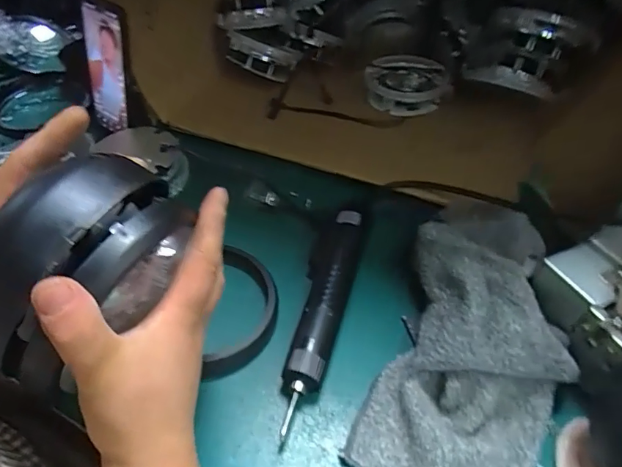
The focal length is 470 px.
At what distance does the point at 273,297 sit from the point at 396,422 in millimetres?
145

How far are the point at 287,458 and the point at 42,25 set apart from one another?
2.380 ft

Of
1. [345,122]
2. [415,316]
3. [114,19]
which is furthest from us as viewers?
[345,122]

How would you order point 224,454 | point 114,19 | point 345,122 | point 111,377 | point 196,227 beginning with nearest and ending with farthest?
point 111,377, point 196,227, point 224,454, point 114,19, point 345,122

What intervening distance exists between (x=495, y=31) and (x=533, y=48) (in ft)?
0.166

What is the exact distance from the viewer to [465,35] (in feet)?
2.159

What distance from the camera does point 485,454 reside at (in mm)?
343

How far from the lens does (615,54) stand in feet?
1.726

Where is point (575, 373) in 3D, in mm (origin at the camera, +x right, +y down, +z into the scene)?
(192, 102, 360)

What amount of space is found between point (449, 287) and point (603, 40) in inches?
14.10

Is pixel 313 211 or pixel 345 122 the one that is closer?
pixel 313 211

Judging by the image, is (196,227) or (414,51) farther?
(414,51)

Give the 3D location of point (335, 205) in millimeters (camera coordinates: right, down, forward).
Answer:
(26, -31, 530)

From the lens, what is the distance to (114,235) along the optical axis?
221 mm

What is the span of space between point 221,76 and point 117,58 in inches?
7.00

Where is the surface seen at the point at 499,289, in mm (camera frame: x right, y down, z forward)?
(148, 44, 384)

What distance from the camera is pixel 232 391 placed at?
0.380 metres

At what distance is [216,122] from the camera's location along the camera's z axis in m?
0.709

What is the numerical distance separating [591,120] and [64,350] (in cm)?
58.3

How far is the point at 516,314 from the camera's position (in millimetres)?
370

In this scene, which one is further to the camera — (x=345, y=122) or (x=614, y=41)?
(x=345, y=122)

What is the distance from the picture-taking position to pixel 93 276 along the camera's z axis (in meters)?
0.221

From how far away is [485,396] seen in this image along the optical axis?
35.6 cm
